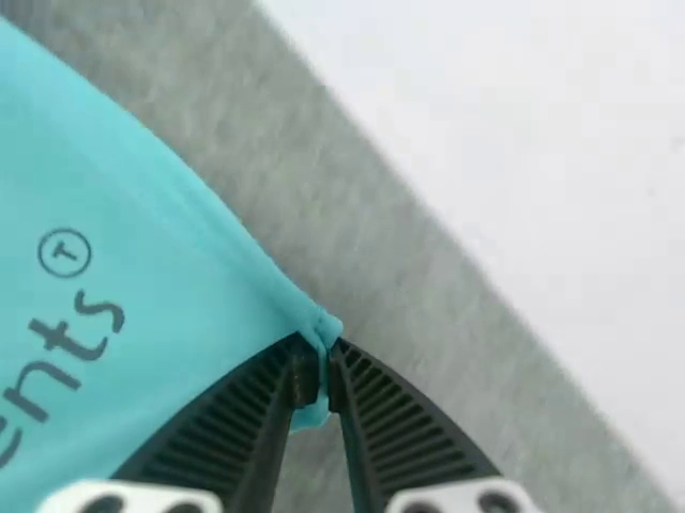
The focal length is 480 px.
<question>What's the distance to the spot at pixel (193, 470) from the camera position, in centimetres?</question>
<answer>About 8.1cm.</answer>
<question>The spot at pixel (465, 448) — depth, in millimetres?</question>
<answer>About 88mm.</answer>
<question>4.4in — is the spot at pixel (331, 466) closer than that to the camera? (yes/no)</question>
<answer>No.</answer>
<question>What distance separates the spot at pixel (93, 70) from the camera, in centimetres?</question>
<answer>About 20.5cm.</answer>
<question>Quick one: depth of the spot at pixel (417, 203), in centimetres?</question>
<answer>About 28.2cm.</answer>
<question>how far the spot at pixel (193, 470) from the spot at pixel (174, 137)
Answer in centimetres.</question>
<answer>About 16.9cm.</answer>
